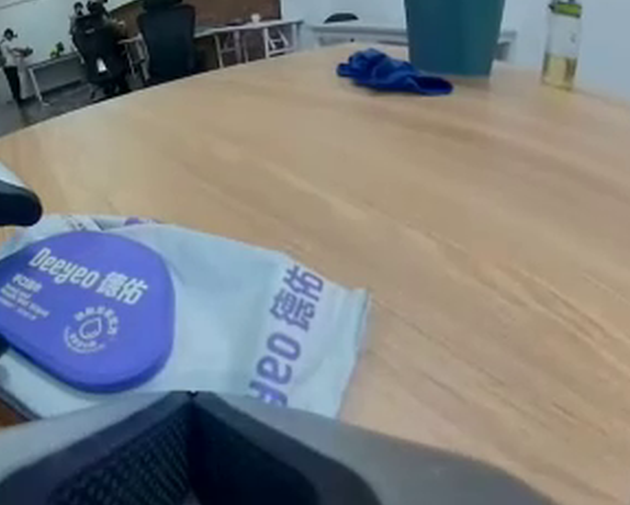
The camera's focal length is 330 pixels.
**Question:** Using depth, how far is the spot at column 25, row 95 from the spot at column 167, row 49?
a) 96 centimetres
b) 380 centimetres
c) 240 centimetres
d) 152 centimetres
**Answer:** b) 380 centimetres

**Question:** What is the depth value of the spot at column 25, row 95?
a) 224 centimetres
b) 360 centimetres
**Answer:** b) 360 centimetres

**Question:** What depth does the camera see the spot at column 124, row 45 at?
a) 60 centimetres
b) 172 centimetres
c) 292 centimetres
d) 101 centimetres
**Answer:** c) 292 centimetres

